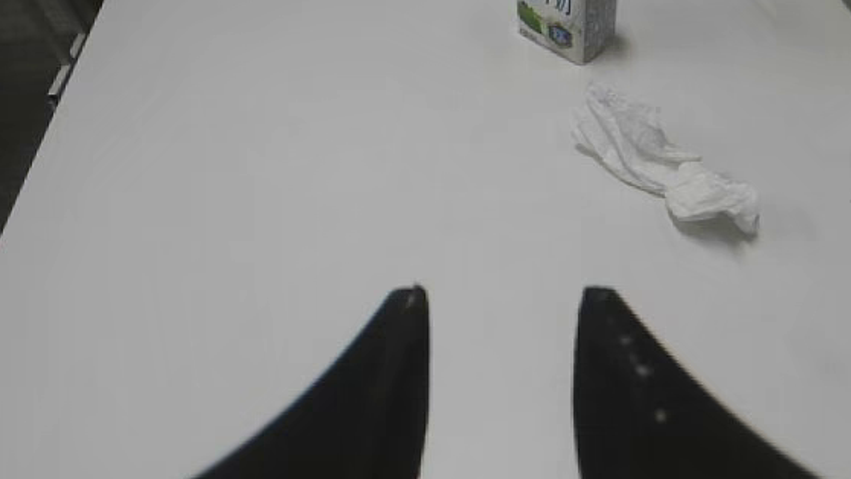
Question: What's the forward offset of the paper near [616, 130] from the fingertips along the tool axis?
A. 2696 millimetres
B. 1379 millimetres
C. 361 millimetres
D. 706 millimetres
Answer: C. 361 millimetres

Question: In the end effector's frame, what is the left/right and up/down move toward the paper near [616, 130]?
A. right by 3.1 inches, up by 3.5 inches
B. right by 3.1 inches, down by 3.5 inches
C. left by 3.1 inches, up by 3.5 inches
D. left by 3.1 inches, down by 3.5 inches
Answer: B. right by 3.1 inches, down by 3.5 inches

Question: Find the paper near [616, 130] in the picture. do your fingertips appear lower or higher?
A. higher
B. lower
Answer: B. lower

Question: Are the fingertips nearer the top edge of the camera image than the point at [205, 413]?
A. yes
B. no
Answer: A. yes

